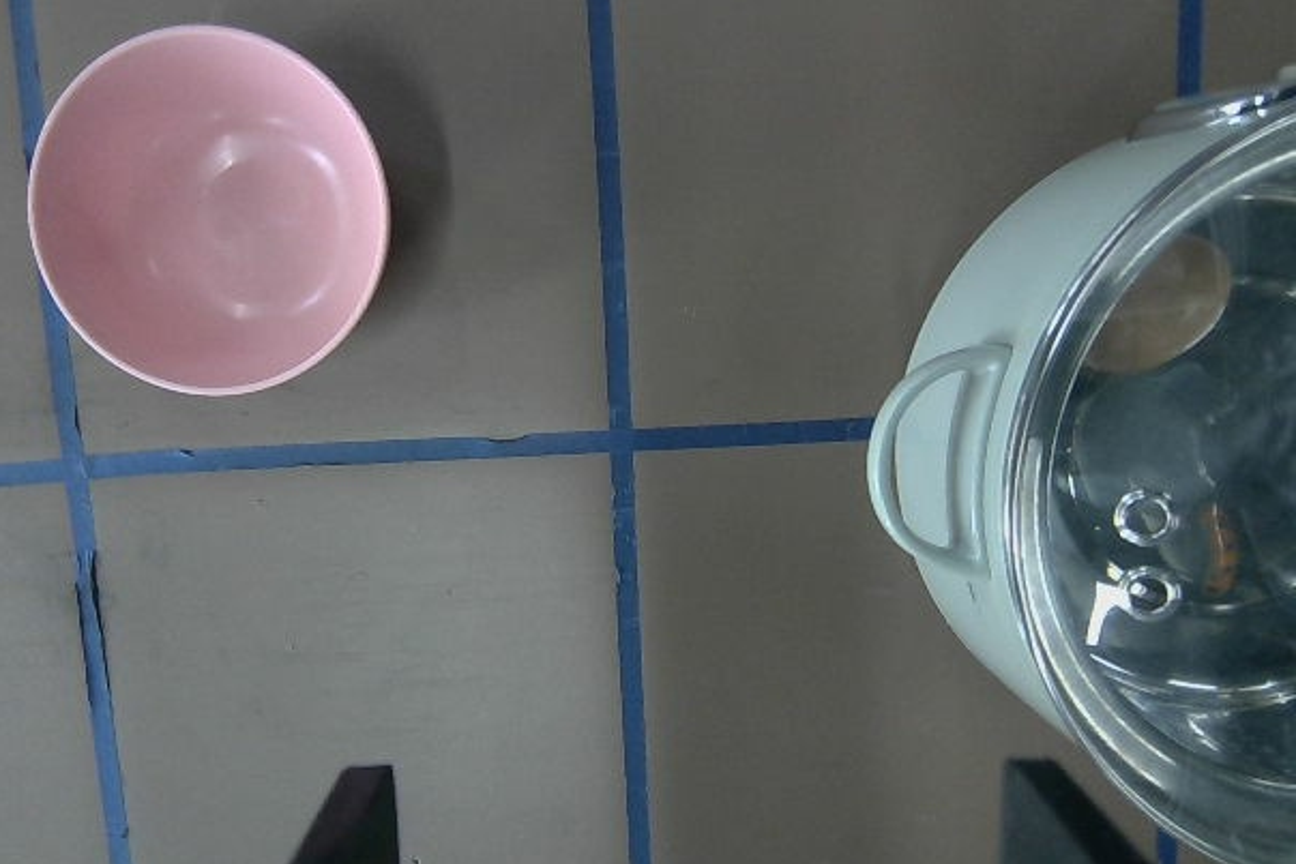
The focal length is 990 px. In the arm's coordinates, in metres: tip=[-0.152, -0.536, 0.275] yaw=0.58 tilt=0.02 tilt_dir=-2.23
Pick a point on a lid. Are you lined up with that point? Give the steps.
Lid: at (1151, 511)
Spot straight below the gripper: (659, 491)
Gap right in the image ≈ 0.191 m
Gap up in the image ≈ -0.003 m
Image right, in the arm's axes = (cos(yaw), sin(yaw)) = (cos(0.58), sin(0.58)) = (0.836, 0.548)
Image up, in the arm's axes = (-sin(yaw), cos(yaw)) = (-0.548, 0.836)
Move = gap right × image right + gap up × image up = 0.191 × (0.836, 0.548) + (-0.003) × (-0.548, 0.836) = (0.161, 0.102) m
Goal = tip + move = (-0.152, -0.536) + (0.161, 0.102) = (0.009, -0.434) m
Distance to move = √(0.161² + 0.102²) = 0.191 m
Lined up (within 0.02 m)? 0.191 ≥ 0.02, so no
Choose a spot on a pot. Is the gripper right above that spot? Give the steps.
Pot: at (1084, 453)
Spot straight below the gripper: (659, 491)
Gap right in the image ≈ 0.166 m
Gap up in the image ≈ 0.020 m
Image right, in the arm's axes = (cos(yaw), sin(yaw)) = (cos(0.58), sin(0.58)) = (0.836, 0.548)
Image up, in the arm's axes = (-sin(yaw), cos(yaw)) = (-0.548, 0.836)
Move = gap right × image right + gap up × image up = 0.166 × (0.836, 0.548) + 0.020 × (-0.548, 0.836) = (0.128, 0.108) m
Goal = tip + move = (-0.152, -0.536) + (0.128, 0.108) = (-0.024, -0.428) m
Distance to move = √(0.128² + 0.108²) = 0.167 m
Lined up (within 0.02 m)? 0.167 ≥ 0.02, so no
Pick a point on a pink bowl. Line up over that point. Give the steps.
Pink bowl: at (211, 206)
Spot straight below the gripper: (659, 491)
Gap right in the image ≈ -0.185 m
Gap up in the image ≈ 0.122 m
Image right, in the arm's axes = (cos(yaw), sin(yaw)) = (cos(0.58), sin(0.58)) = (0.836, 0.548)
Image up, in the arm's axes = (-sin(yaw), cos(yaw)) = (-0.548, 0.836)
Move = gap right × image right + gap up × image up = -0.185 × (0.836, 0.548) + 0.122 × (-0.548, 0.836) = (-0.222, 0.001) m
Goal = tip + move = (-0.152, -0.536) + (-0.222, 0.001) = (-0.374, -0.535) m
Distance to move = √((-0.222)² + 0.001²) = 0.222 m
Lined up already (within 0.02 m)? 0.222 ≥ 0.02, so no
